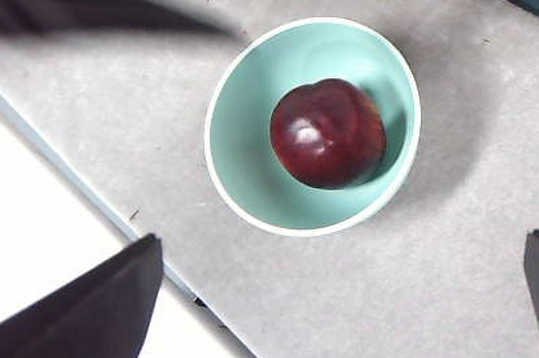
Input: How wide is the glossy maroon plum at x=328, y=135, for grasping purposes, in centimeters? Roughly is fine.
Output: Roughly 6 cm.
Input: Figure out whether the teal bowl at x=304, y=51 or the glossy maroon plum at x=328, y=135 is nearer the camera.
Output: The glossy maroon plum.
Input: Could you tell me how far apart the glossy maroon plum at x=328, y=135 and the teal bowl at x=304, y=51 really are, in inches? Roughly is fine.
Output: Roughly 3 in.
